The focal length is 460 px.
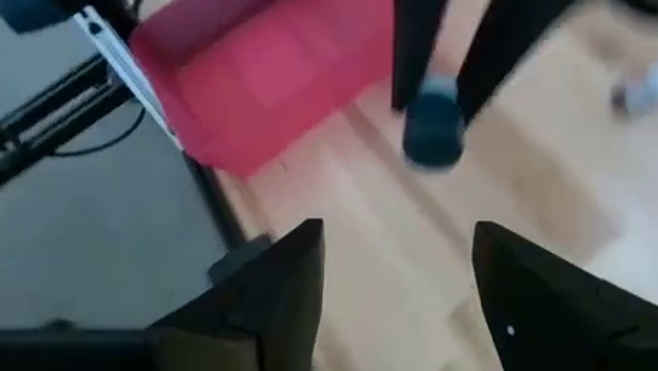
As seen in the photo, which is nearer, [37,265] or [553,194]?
[553,194]

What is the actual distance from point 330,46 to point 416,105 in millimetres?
318

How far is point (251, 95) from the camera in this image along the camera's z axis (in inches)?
17.81

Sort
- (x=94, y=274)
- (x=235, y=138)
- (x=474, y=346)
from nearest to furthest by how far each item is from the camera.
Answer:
(x=474, y=346), (x=235, y=138), (x=94, y=274)

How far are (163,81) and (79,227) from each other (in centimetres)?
126.5

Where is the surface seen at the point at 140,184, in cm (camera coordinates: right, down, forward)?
(-59.3, -0.4, 150.1)

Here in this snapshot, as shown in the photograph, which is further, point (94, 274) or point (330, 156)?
point (94, 274)

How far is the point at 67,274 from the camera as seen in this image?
1457mm

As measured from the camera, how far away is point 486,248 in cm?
9.7

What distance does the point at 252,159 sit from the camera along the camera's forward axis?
0.404 metres

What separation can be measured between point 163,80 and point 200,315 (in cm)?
42.6

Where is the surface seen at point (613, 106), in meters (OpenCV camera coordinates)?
(0.215, -0.059, 0.331)

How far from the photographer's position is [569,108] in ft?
1.124

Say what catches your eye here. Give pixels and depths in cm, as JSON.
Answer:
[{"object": "red bin", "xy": [275, 60], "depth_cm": 46.0}]

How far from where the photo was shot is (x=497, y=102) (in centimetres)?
36.5

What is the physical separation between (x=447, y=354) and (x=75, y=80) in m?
0.482

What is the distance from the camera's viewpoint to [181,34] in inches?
18.81

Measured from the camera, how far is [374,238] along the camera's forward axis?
1.167 ft
